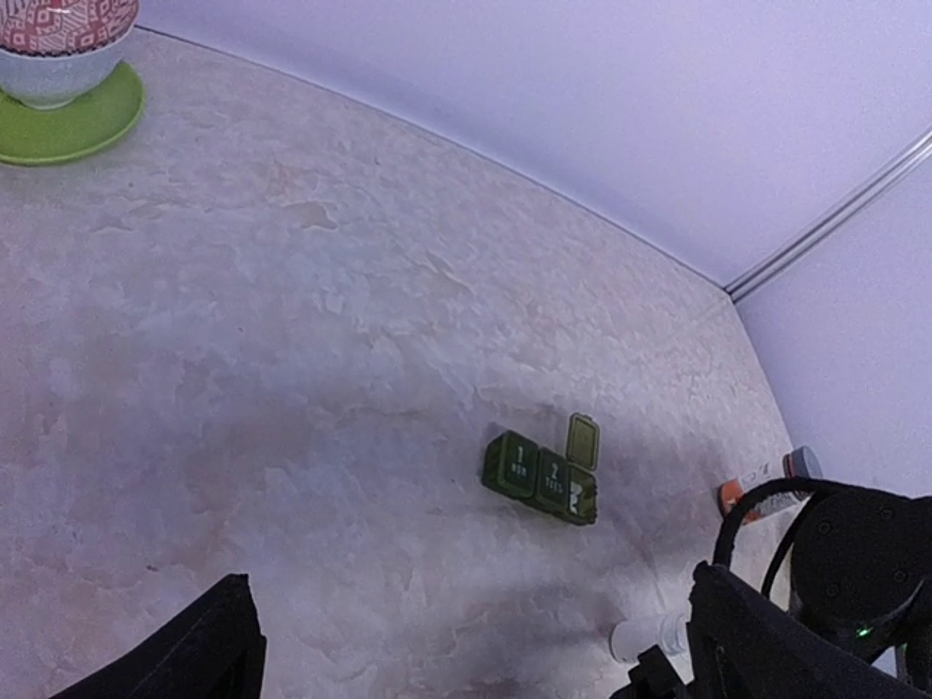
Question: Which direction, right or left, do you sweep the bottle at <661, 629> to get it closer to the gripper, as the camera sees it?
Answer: left

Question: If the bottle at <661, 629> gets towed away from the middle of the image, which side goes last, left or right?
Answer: left

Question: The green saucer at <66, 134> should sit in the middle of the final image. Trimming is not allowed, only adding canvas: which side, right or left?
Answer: left

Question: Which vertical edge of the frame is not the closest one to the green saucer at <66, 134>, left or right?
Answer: right

